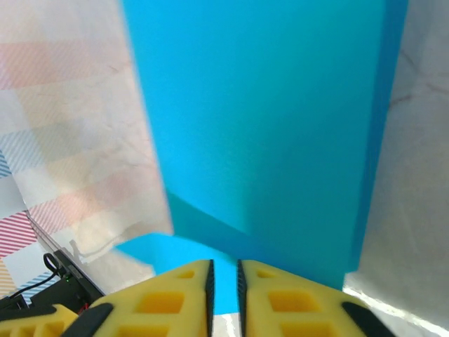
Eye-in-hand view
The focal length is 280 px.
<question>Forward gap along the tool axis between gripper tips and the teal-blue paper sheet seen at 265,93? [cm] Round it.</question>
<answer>2</answer>
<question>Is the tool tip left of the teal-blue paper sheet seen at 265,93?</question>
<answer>yes</answer>
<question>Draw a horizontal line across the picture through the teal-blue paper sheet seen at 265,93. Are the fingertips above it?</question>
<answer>no</answer>
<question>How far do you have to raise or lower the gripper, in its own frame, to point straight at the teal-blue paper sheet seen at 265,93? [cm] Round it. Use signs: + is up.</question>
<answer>6</answer>
